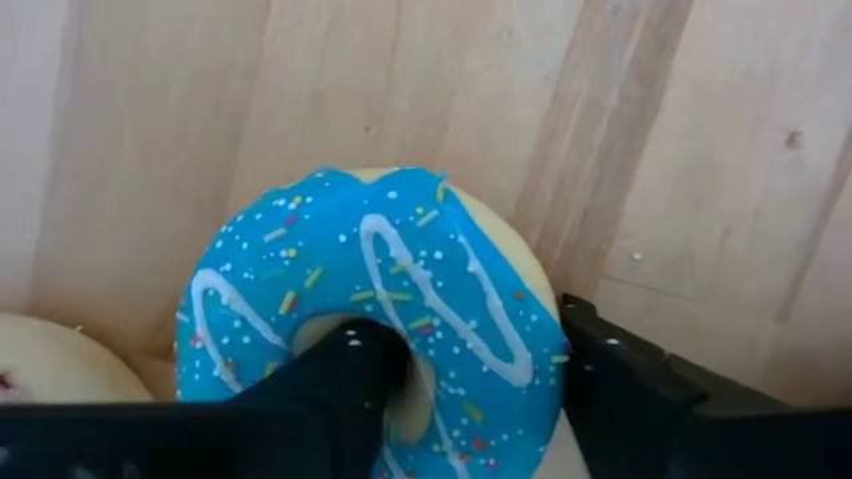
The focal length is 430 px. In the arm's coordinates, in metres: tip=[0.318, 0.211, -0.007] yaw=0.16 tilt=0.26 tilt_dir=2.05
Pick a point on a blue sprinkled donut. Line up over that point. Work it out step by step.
Blue sprinkled donut: pixel (386, 306)
Spot straight below the gripper: (468, 313)
Error right in the picture ≈ -0.016 m
Error up in the picture ≈ 0.010 m
Picture right, in the arm's axes = (cos(yaw), sin(yaw)) = (cos(0.16), sin(0.16)) = (0.987, 0.159)
Picture up, in the arm's axes = (-sin(yaw), cos(yaw)) = (-0.159, 0.987)
Move = error right × picture right + error up × picture up = -0.016 × (0.987, 0.159) + 0.010 × (-0.159, 0.987) = (-0.017, 0.007) m
Goal = tip + move = (0.318, 0.211) + (-0.017, 0.007) = (0.301, 0.218) m
Length of the move = √((-0.017)² + 0.007²) = 0.018 m
Lined up to begin with (within 0.02 m)? 0.018 < 0.02, so yes
